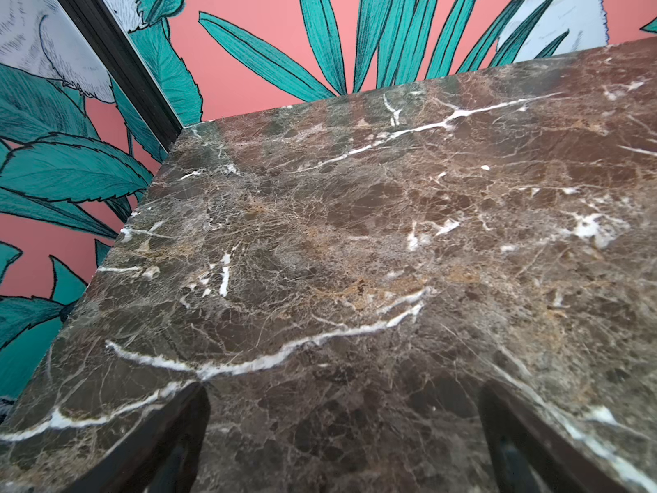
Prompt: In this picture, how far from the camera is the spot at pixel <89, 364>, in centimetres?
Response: 20.6 centimetres

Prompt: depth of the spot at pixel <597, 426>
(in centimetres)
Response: 12.5 centimetres

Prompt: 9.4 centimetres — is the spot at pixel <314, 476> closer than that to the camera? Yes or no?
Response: no

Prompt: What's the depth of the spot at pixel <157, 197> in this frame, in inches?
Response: 12.2 inches

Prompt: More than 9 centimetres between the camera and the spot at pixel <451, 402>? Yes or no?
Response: yes

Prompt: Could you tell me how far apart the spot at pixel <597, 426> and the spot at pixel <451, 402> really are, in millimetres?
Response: 63 millimetres

